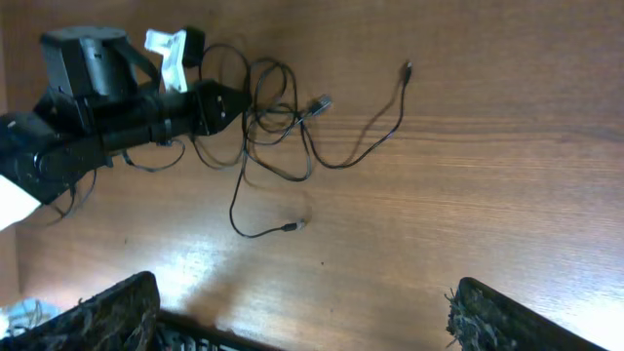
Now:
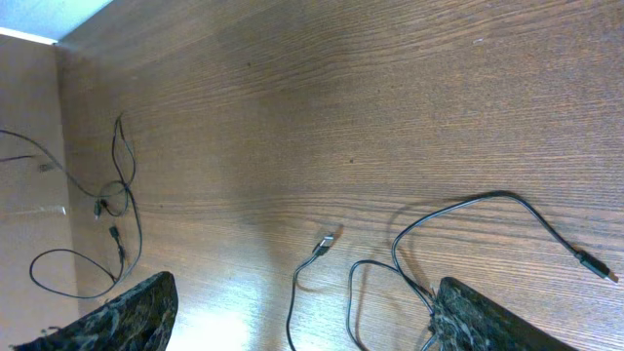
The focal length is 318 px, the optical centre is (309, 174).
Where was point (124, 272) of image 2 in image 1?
[74, 205]
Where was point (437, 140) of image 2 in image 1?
[349, 74]
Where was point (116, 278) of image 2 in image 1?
[65, 213]
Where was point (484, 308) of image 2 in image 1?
on the gripper
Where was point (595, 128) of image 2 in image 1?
[440, 64]
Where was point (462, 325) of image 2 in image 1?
on the gripper
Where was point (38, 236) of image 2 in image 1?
out of view
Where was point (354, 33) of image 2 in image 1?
out of view
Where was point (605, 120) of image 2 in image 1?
[446, 60]
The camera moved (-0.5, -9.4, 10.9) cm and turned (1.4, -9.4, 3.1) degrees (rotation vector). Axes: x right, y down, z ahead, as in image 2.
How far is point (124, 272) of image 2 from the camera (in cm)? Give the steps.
Same point in image 1: (74, 205)
Lens distortion: small
Without the rotation = (74, 205) rotated by (-1.4, 9.4, -3.1) degrees = (148, 220)
Shift in y = 220 − 272 = -52 px
Pixels from centre = 220 − 174 = 46 px
Depth = (focal length × move down − pixels from centre × move ahead) / shift = (318 × (-9.4) − 46 × 10.9) / (-52) = (-2989.2 − 501.4) / (-52) = -3490.6 / (-52) = 67.1 cm
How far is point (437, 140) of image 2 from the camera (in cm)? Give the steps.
Same point in image 1: (349, 74)
Lens distortion: small
Without the rotation = (349, 74) rotated by (-1.4, 9.4, -3.1) degrees = (398, 76)
Shift in y = 76 − 140 = -64 px
Pixels from centre = 76 − 174 = -98 px
Depth = (focal length × move down − pixels from centre × move ahead) / shift = (318 × (-9.4) − (-98) × 10.9) / (-64) = (-2989.2 − (-1068.2)) / (-64) = -1921 / (-64) = 30.0 cm
